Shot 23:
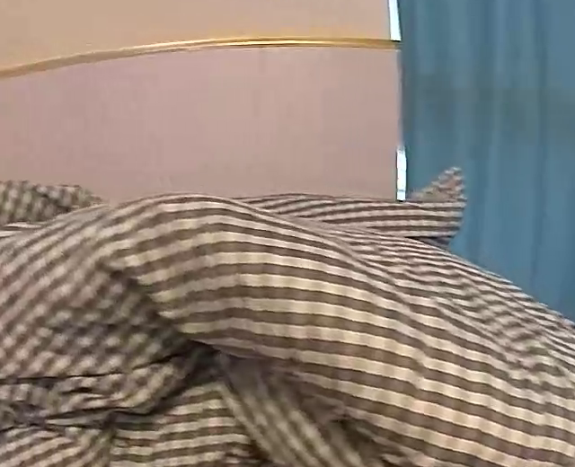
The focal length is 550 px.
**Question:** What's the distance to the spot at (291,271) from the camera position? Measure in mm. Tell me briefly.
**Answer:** 429 mm.

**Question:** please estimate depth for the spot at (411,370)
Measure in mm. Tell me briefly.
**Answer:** 388 mm.

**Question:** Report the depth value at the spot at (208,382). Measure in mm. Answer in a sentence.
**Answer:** The spot at (208,382) sits about 554 mm away.

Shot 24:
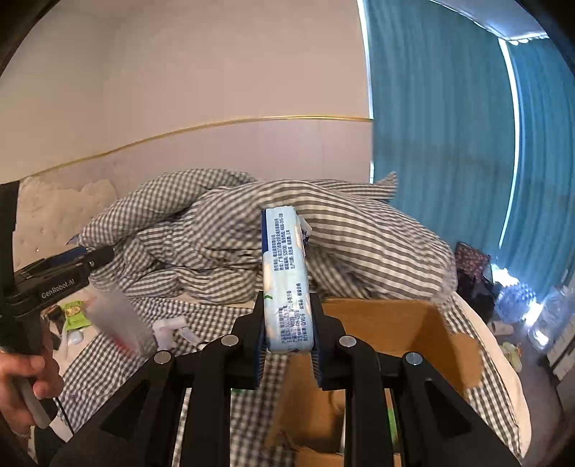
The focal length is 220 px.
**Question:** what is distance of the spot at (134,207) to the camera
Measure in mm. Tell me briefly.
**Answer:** Somewhere near 540 mm.

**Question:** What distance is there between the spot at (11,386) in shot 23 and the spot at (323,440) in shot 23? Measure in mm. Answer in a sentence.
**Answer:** It comes to 333 mm.

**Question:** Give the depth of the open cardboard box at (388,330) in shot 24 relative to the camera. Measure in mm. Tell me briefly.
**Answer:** 401 mm or so.

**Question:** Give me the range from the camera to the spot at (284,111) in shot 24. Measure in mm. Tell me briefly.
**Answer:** 1187 mm or so.

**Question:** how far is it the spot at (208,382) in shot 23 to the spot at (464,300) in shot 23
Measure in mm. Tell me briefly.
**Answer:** 271 mm

